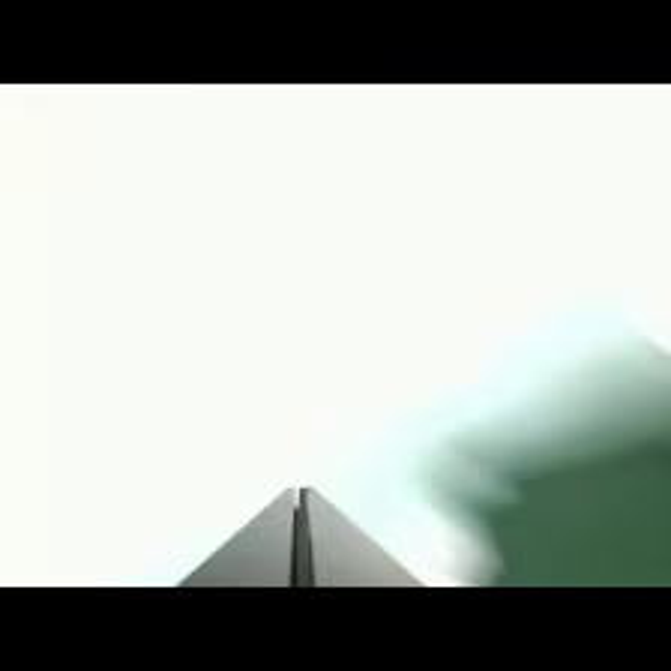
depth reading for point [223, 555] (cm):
14.5
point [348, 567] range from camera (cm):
13.9
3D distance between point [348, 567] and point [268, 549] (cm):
2.0
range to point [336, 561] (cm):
14.3
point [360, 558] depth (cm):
14.3
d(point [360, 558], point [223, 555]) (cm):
2.9
